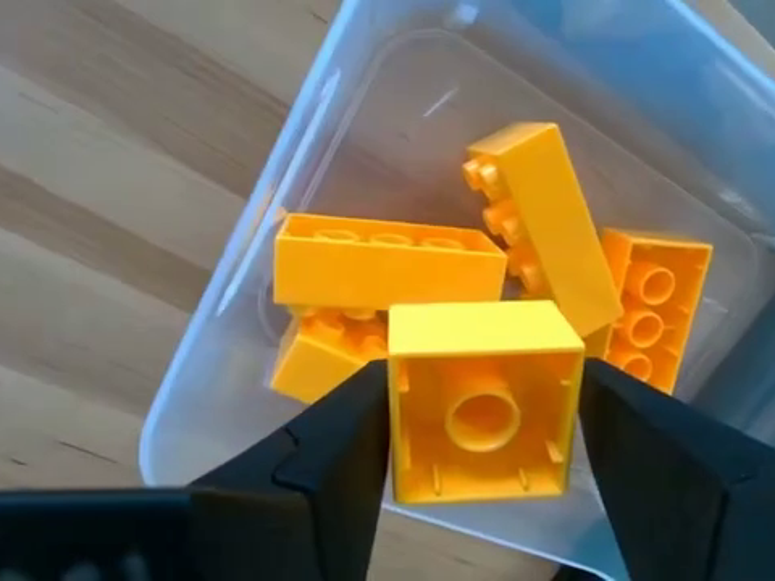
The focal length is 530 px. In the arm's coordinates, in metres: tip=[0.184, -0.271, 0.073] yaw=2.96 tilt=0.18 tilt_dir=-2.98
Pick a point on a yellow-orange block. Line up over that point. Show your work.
Yellow-orange block: at (354, 263)
Spot straight below the gripper: (491, 382)
Gap right in the picture ≈ -0.026 m
Gap up in the picture ≈ 0.016 m
Picture right, in the arm's axes = (cos(yaw), sin(yaw)) = (cos(2.96), sin(2.96)) = (-0.984, 0.181)
Picture up, in the arm's axes = (-sin(yaw), cos(yaw)) = (-0.181, -0.984)
Move = gap right × picture right + gap up × picture up = -0.026 × (-0.984, 0.181) + 0.016 × (-0.181, -0.984) = (0.023, -0.020) m
New position = tip + move = (0.184, -0.271) + (0.023, -0.020) = (0.207, -0.291) m
Distance to move = √(0.023² + (-0.020)²) = 0.030 m
Lined up before the move (within 0.02 m)? 0.030 ≥ 0.02, so no
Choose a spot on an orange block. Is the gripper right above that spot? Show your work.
Orange block: at (331, 344)
Spot straight below the gripper: (491, 382)
Gap right in the picture ≈ -0.034 m
Gap up in the picture ≈ -0.009 m (measured parallel to the ground, though from here the point appears above the landing spot)
Picture right, in the arm's axes = (cos(yaw), sin(yaw)) = (cos(2.96), sin(2.96)) = (-0.984, 0.181)
Picture up, in the arm's axes = (-sin(yaw), cos(yaw)) = (-0.181, -0.984)
Move = gap right × picture right + gap up × picture up = -0.034 × (-0.984, 0.181) + (-0.009) × (-0.181, -0.984) = (0.035, 0.003) m
New position = tip + move = (0.184, -0.271) + (0.035, 0.003) = (0.219, -0.268) m
Distance to move = √(0.035² + 0.003²) = 0.035 m
Lined up (within 0.02 m)? 0.035 ≥ 0.02, so no
